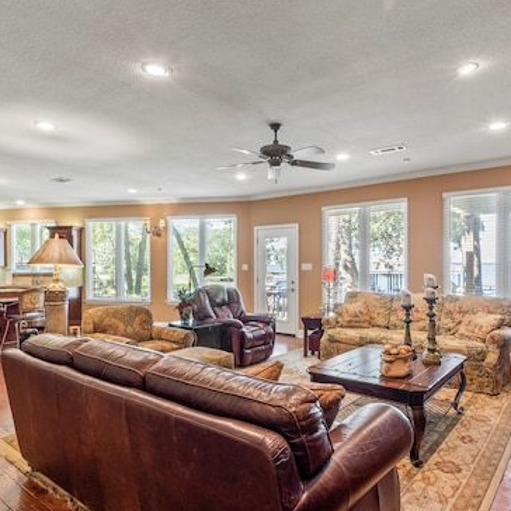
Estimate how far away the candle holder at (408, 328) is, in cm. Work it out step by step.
Opposite edges: (408, 304), (406, 345)
Actual size: about 35.9 cm
Size in pixels = sqrt((408 - 406)^2 + (345 - 304)^2) = 41 px
Focal length: about 400 px
Distance = focal length * actual size / size in pixels = 400 * 35.9 / 41 = 350.2 cm
